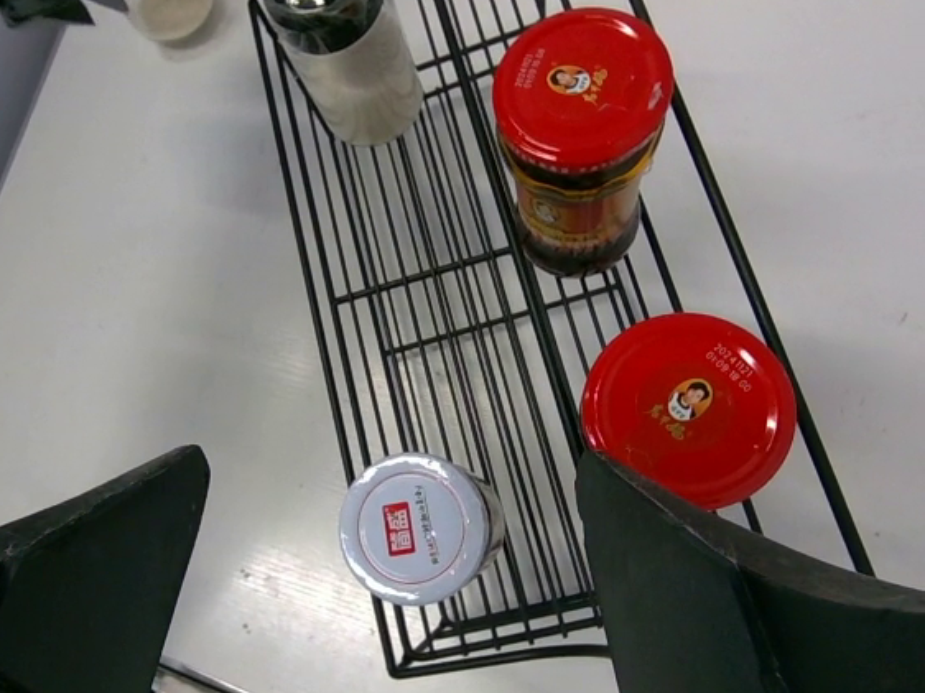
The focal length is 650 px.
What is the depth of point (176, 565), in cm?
13.3
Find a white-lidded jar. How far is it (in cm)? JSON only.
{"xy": [420, 529], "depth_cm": 26.0}
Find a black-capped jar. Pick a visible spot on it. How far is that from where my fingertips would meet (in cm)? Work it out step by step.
Where the fingertips would meet: pixel (388, 464), depth ≈ 14.9 cm
Black-capped jar: pixel (349, 50), depth ≈ 32.2 cm
Forward = object depth − fingertip depth = 32.2 − 14.9 = 17.3 cm
Right of the fingertips ≈ -2.6 cm
Down from the fingertips ≈ -18.5 cm
Distance = √(forward² + right² + down²) = √(17.3² + (-2.6)² + (-18.5)²) = 25.5 cm
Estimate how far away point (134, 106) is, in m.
0.637
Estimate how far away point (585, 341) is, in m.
0.495
